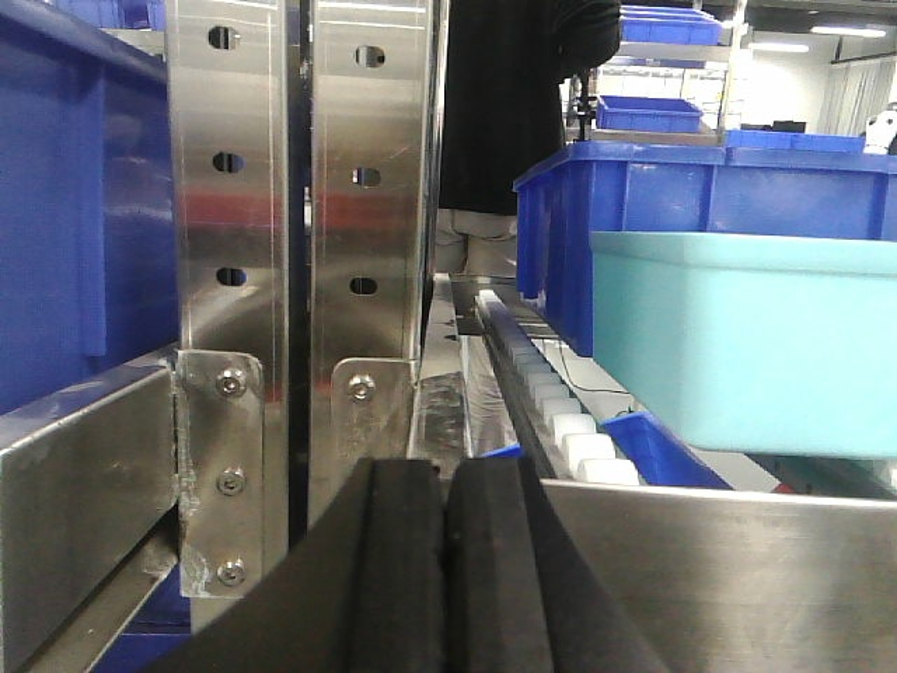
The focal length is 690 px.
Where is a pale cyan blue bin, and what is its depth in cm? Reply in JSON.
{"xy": [749, 340], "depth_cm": 34.2}
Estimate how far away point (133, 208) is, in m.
0.37
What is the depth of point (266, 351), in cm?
30.7
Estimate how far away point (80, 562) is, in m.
0.26
